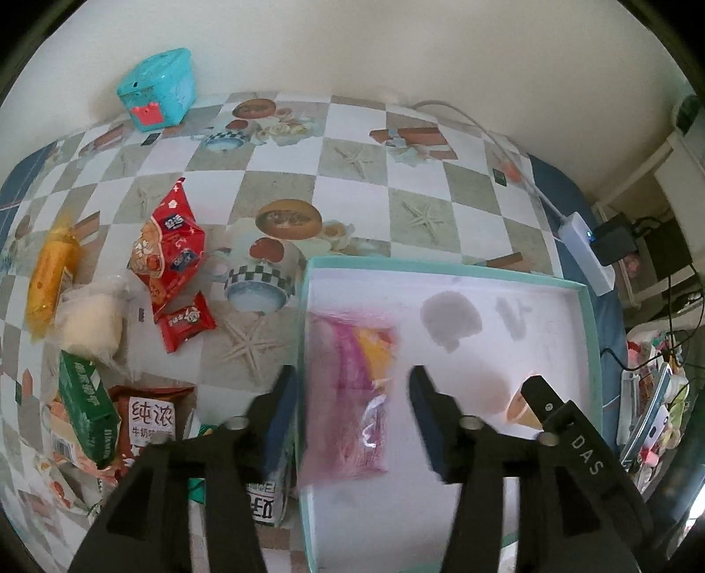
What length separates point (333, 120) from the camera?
252mm

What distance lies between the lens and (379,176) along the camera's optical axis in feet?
0.775

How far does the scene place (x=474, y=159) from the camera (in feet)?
0.899

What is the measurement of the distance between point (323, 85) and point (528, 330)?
1.196 ft

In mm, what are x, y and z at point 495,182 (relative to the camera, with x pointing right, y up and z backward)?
(175, 145, -271)

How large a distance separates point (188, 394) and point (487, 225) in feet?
0.991

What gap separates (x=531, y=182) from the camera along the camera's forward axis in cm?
27.5

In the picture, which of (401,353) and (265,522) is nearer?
(265,522)

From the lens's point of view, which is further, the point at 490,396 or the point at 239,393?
the point at 490,396

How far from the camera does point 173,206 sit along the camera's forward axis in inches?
5.69

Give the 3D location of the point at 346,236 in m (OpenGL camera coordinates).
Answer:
(-0.004, 0.052, -0.210)

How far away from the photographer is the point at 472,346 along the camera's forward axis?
0.199 m

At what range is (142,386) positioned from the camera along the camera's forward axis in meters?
0.147

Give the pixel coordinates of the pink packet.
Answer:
[353,397]

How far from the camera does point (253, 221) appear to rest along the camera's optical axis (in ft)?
0.657

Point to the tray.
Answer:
(588, 353)

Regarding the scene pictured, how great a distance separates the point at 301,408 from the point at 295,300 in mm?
77

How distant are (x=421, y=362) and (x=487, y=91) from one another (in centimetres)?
35.3

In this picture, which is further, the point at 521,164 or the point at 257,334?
the point at 521,164
